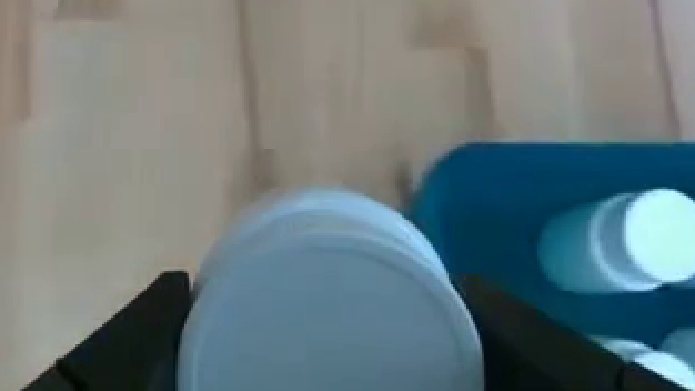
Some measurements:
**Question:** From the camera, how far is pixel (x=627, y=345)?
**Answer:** 13.0 in

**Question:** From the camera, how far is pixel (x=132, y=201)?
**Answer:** 12.8 in

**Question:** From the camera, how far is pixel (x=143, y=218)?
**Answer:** 12.8 in

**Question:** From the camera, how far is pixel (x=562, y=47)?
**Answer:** 15.0 in

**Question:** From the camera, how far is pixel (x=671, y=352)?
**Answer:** 13.9 in

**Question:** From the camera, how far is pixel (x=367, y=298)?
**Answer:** 3.3 in

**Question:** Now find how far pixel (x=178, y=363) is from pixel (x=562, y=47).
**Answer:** 13.2 in

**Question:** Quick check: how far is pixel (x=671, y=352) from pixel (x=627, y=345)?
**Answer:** 1.5 in

